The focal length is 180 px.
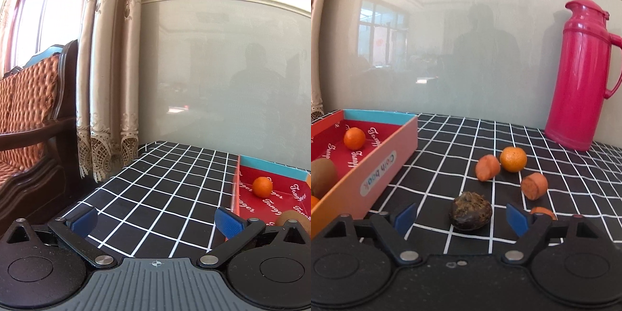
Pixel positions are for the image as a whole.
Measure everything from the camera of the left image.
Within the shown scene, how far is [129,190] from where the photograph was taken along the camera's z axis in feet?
0.979

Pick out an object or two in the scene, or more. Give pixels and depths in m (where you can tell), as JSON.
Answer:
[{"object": "black checked cloth", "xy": [157, 182], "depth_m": 0.332}, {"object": "wooden sofa", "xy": [18, 134], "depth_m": 0.390}, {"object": "box", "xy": [236, 189]}]

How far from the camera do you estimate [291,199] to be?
0.905ft

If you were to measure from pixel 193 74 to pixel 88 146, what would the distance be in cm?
41.8

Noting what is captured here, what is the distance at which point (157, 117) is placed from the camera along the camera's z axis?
62.6 cm

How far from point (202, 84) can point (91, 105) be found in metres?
0.354

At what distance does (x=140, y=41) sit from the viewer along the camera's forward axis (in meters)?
0.557

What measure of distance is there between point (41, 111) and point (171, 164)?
0.553 meters

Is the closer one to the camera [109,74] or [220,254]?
[220,254]

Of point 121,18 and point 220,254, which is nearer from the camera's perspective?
point 220,254

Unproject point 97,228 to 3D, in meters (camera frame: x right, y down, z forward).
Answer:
(-0.075, 0.093, 0.208)

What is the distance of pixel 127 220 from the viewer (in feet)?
0.749

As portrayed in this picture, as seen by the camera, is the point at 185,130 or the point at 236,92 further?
the point at 185,130

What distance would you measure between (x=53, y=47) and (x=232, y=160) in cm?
89.6

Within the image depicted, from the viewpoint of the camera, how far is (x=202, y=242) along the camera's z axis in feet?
0.643

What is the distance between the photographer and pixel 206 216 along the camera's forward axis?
24.1 centimetres

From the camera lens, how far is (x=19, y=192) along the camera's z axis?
459 mm

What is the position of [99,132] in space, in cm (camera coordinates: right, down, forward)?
(-17.3, -7.3, 53.2)
